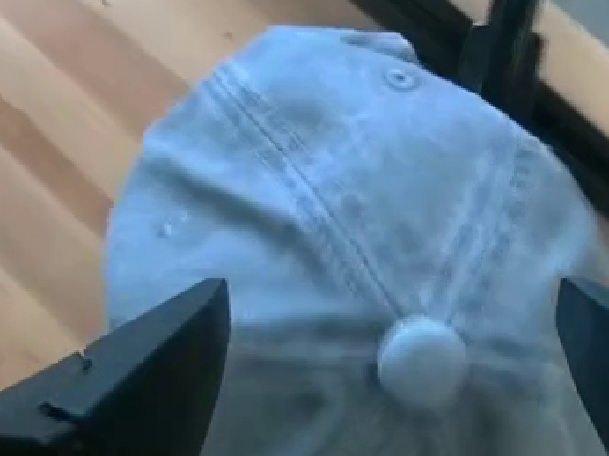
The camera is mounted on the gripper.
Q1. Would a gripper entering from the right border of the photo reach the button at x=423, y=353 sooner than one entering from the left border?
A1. yes

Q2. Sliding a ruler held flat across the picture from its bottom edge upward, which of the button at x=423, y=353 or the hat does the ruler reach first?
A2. the button

